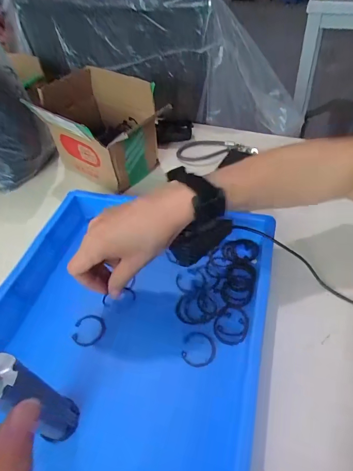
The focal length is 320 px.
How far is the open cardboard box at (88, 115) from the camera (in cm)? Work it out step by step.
Opposite edges: (23, 102), (154, 102)
True span: about 21.3 cm
Apparent span = 154 - 23 = 131 px
Depth = focal length * true span / apparent span = 320 * 21.3 / 131 = 52.0 cm
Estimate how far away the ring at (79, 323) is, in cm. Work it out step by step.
Opposite edges: (72, 334), (104, 333)
True span: about 3.6 cm
Apparent span = sqrt((104 - 72)^2 + (334 - 333)^2) = 32 px
Depth = focal length * true span / apparent span = 320 * 3.6 / 32 = 36.0 cm
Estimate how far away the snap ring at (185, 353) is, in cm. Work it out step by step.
Opposite edges: (198, 331), (198, 367)
True span: about 3.8 cm
Apparent span = 367 - 331 = 36 px
Depth = focal length * true span / apparent span = 320 * 3.8 / 36 = 33.8 cm
